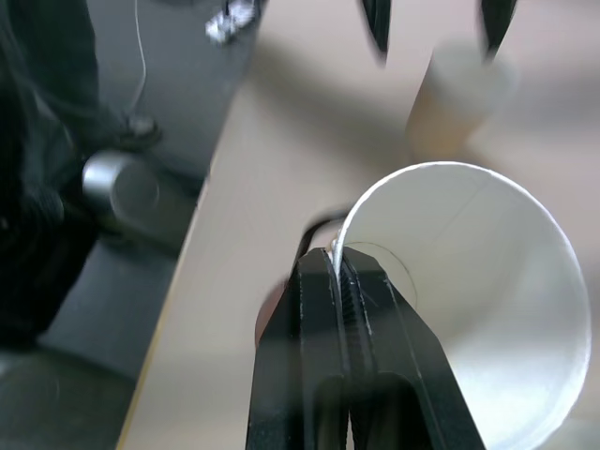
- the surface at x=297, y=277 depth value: 2.9 inches
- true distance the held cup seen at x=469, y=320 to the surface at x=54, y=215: 15.1 inches
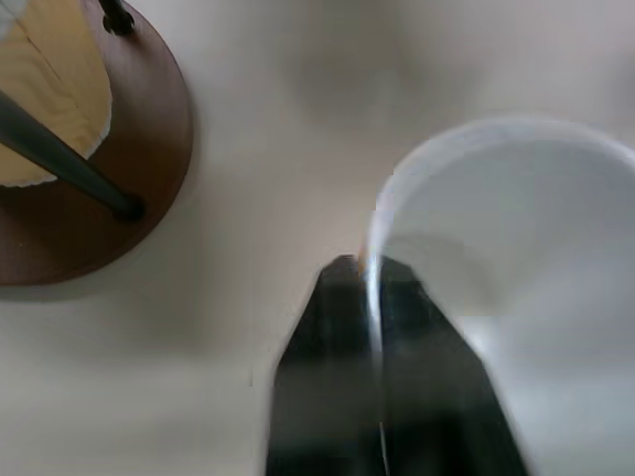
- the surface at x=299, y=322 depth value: 2.9 inches
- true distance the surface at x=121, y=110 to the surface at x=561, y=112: 7.4 inches
